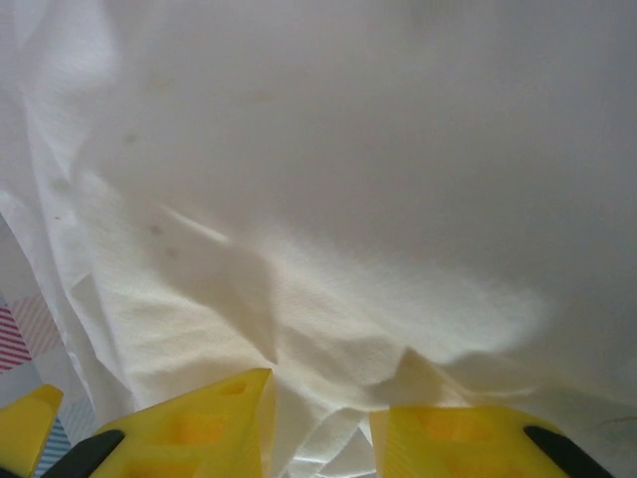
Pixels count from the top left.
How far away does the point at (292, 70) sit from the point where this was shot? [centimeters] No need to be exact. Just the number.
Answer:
10
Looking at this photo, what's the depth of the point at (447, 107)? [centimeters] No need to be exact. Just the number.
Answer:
8
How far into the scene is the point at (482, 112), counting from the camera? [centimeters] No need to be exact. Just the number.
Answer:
7
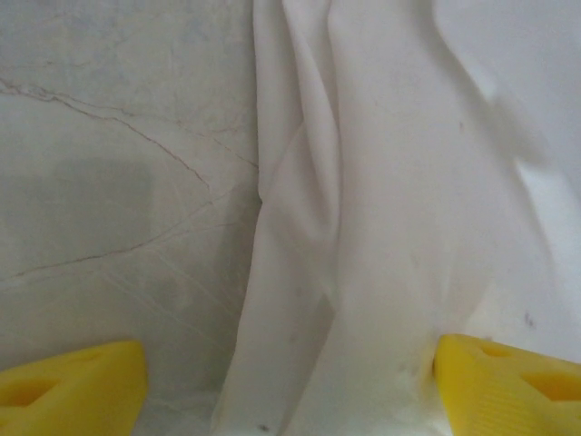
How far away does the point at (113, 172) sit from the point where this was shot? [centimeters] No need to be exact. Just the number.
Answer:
9
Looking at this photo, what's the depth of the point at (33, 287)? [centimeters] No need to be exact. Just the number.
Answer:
8
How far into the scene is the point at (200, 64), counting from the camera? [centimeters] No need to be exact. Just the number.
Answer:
10
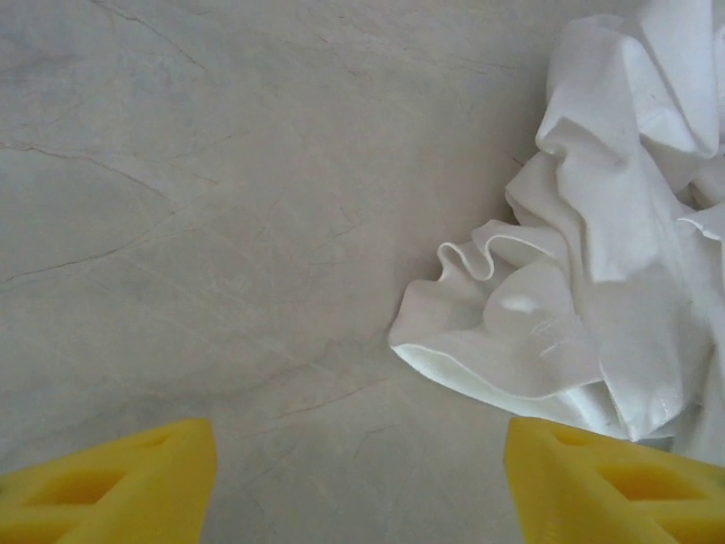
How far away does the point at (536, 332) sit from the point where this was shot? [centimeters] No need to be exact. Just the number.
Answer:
15
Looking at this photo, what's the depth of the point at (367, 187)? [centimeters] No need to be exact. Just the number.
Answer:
18
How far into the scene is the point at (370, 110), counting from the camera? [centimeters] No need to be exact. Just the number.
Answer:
19
